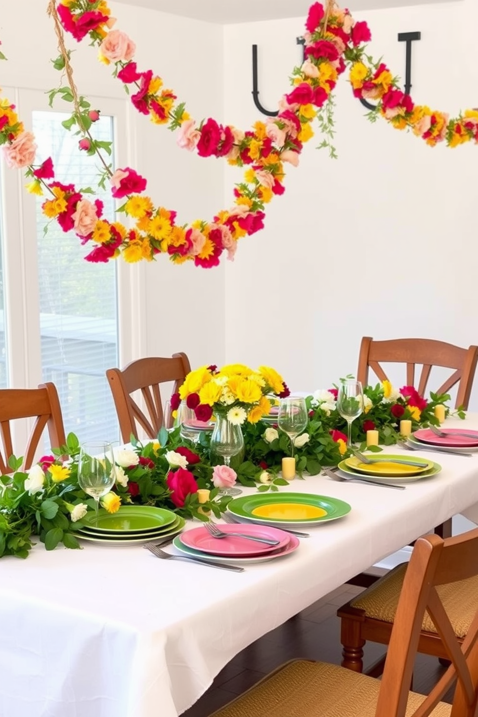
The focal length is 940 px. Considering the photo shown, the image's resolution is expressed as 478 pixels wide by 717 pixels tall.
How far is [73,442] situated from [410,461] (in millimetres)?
893

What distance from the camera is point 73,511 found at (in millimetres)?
1860

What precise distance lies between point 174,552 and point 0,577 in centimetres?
33

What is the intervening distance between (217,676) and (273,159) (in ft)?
5.22

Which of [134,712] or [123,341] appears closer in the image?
[134,712]

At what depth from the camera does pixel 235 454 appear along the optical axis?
88.7 inches

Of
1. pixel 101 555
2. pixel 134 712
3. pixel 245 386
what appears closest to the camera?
pixel 134 712

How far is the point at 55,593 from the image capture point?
1.60m

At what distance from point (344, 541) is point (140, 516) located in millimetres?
423

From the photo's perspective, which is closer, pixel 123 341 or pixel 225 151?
pixel 225 151

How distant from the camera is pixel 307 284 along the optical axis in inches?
176

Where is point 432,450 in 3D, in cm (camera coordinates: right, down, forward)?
(55, 26, 266)

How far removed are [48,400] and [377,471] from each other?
988 mm

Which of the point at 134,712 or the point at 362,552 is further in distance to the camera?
the point at 362,552

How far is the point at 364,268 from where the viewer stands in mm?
4277

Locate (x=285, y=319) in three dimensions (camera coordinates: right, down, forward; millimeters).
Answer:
(223, -191, 4566)

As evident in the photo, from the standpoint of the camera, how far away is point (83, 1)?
7.16 ft

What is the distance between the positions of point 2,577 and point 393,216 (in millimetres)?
2910

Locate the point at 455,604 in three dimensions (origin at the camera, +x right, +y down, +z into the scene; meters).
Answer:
(0.51, 0.58, 2.21)

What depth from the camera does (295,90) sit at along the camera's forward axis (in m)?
2.58

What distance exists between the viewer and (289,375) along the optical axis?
4570mm

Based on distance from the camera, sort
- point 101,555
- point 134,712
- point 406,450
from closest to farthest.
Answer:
point 134,712 → point 101,555 → point 406,450

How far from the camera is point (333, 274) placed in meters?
4.36
